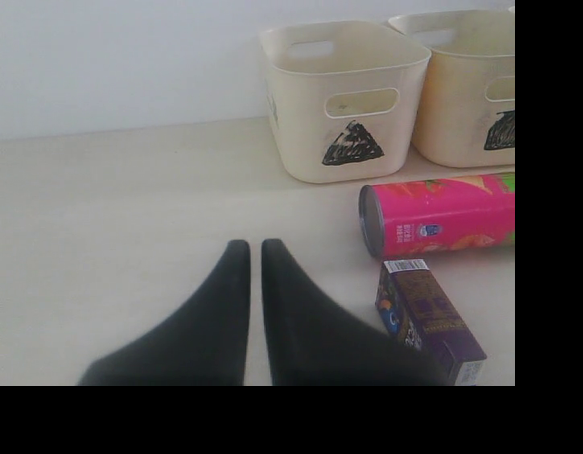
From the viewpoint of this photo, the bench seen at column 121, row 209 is 481 mm away.
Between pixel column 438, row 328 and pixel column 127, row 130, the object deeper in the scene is pixel column 127, row 130.
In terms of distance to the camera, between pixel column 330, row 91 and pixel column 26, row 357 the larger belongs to pixel column 330, row 91.
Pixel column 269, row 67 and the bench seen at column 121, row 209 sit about 245 mm from each other.
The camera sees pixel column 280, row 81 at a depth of 436 mm.
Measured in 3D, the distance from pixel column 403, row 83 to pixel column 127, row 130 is 459 mm.
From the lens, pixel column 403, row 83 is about 419 mm away.
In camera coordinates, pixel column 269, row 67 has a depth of 453 mm.
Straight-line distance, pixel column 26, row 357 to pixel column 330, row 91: 362 mm.
